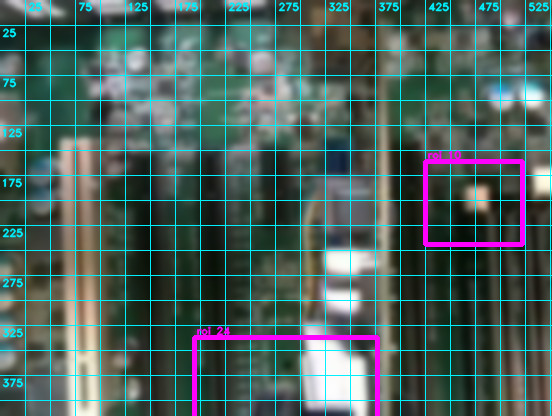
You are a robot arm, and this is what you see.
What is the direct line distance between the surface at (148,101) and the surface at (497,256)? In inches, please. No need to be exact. 5 inches.
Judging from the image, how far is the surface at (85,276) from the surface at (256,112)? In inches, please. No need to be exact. 3 inches.
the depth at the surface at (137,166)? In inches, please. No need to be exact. 9 inches.
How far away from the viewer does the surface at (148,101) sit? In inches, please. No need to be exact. 10 inches.
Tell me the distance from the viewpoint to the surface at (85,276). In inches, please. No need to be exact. 9 inches.
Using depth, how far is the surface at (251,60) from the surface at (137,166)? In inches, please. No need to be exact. 2 inches.
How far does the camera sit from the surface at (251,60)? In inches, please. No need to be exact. 10 inches.
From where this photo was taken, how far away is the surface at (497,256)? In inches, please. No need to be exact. 9 inches.
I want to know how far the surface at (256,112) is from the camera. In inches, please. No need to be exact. 10 inches.
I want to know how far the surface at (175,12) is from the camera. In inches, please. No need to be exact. 9 inches.
